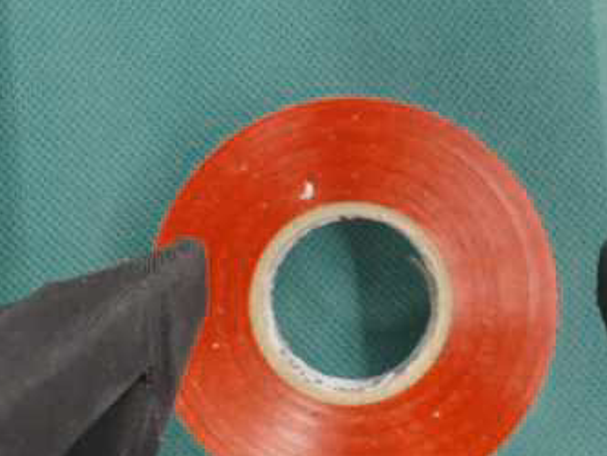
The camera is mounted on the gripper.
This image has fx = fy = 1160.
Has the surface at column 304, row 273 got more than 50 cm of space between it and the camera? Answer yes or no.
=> No
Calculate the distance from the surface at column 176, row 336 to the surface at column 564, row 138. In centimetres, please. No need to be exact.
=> 11 cm
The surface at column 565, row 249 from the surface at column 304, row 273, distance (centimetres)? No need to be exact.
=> 5 cm
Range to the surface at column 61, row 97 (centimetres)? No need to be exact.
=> 23 cm
